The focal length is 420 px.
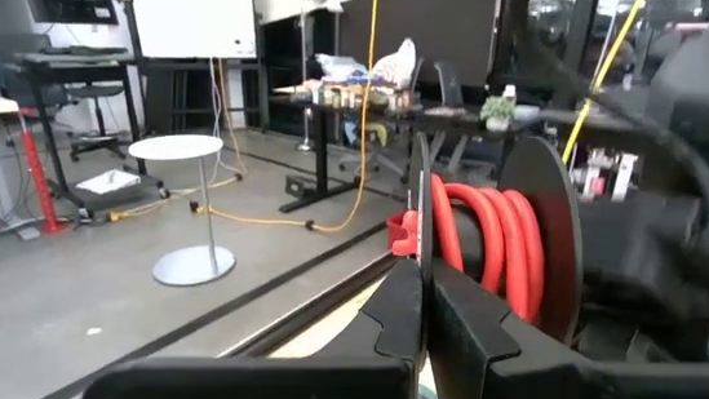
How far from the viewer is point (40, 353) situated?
1671 mm

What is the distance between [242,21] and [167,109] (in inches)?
48.61

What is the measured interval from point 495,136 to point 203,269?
1.637m

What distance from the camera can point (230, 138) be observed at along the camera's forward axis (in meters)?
5.198

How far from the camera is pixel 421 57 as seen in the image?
3473 millimetres

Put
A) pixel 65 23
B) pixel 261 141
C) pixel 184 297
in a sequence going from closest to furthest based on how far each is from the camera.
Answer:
1. pixel 184 297
2. pixel 65 23
3. pixel 261 141

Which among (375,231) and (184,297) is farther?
(375,231)

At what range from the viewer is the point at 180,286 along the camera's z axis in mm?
2137

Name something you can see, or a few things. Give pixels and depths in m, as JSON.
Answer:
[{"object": "spool", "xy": [536, 236], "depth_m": 0.114}]

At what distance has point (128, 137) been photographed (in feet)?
13.403

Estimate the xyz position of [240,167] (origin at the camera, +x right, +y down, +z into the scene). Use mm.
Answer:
(-1110, -315, 4165)

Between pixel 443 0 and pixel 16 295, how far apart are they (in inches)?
129.83

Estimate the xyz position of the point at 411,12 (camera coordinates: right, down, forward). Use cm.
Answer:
(46.6, -153.0, 341.3)

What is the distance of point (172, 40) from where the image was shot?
3.938 meters

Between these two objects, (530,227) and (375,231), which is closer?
(530,227)

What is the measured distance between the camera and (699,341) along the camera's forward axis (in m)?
0.156

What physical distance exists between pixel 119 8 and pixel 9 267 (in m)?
1.807

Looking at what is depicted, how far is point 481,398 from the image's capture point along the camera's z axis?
5.9cm
